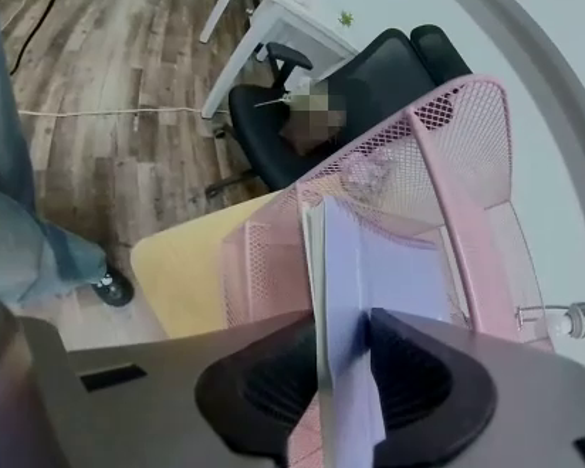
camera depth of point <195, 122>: 109.9cm
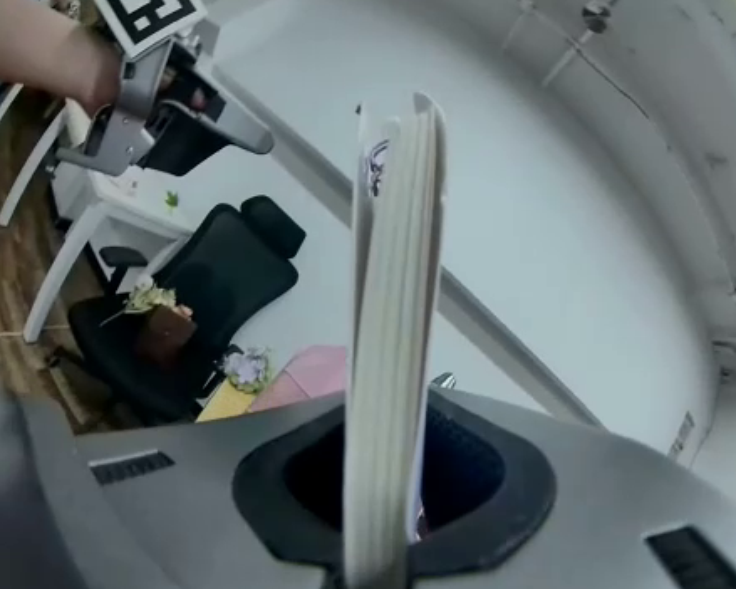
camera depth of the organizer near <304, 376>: 33.7cm
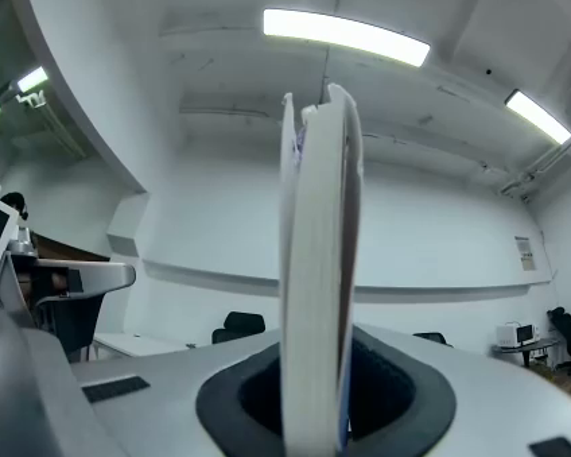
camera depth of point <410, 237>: 200.6cm
